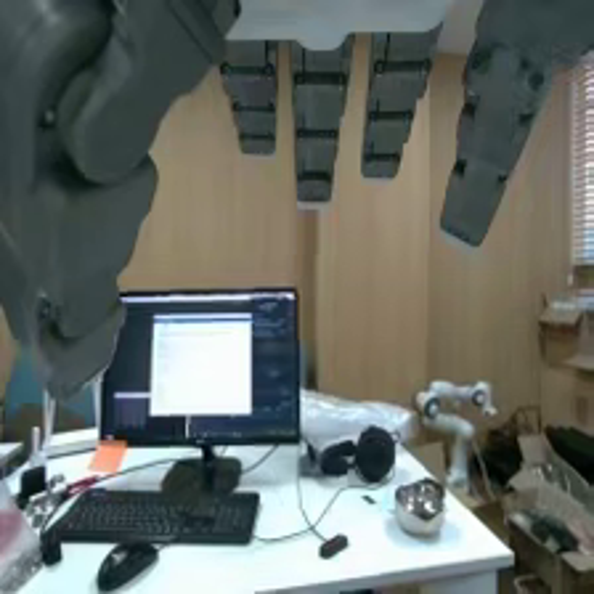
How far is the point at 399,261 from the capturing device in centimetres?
266.3

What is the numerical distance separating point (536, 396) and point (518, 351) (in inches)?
12.81

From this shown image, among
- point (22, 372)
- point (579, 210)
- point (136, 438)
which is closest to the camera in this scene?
point (136, 438)

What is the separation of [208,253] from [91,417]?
1.123m

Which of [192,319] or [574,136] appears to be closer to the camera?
[192,319]

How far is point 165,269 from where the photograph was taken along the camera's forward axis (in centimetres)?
268.5

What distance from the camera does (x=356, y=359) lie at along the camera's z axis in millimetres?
2624

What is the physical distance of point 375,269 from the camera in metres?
2.642

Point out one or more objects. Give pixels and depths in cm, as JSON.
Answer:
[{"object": "monitor", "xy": [202, 364], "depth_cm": 101.7}]

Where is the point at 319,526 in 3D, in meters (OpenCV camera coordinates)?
(0.042, 0.392, 0.815)

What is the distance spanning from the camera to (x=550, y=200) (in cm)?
302.9

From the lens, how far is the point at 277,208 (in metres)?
2.773

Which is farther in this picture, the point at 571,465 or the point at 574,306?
the point at 574,306

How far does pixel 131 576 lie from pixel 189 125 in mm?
2488

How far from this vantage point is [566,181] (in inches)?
119.65

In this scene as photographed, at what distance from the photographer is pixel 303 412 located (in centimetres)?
107.8

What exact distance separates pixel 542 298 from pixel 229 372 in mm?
2992

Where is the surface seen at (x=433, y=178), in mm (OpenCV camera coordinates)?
(1073, -709, 2929)
